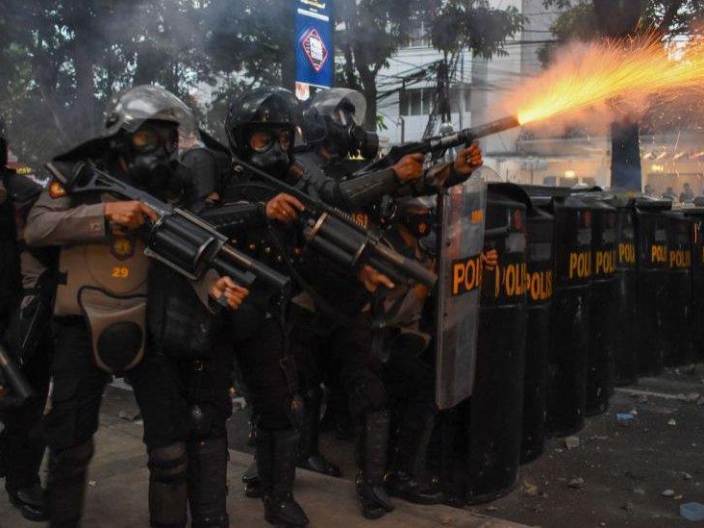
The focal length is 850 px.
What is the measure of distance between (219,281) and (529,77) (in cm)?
2096

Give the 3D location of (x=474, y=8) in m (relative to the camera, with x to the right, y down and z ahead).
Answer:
(2.12, -4.43, 14.77)

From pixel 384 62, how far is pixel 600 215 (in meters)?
8.48

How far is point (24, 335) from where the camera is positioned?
338cm

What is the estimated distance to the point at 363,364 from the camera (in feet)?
13.6

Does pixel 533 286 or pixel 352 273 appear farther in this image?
pixel 533 286

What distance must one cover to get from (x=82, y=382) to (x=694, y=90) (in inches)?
410

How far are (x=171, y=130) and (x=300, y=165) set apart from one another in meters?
0.87

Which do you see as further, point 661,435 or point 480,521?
point 661,435

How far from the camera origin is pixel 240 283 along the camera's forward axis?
3.01 meters

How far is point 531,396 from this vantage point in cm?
470

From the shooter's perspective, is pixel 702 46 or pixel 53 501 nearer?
pixel 53 501

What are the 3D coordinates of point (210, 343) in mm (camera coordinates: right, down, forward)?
(-545, 307, 3238)

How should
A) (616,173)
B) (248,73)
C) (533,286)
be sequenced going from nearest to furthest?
(533,286) < (248,73) < (616,173)

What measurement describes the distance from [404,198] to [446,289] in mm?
691

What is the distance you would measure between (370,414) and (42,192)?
1.80m

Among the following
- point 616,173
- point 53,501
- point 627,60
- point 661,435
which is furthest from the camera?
point 616,173

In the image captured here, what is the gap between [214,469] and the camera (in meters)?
3.30

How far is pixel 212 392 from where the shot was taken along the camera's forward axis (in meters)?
3.40

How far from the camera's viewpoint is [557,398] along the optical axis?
5.46 m

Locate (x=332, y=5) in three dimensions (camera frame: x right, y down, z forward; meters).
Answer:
(-0.22, -2.84, 9.29)

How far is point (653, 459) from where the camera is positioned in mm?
5240

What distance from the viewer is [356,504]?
413 centimetres
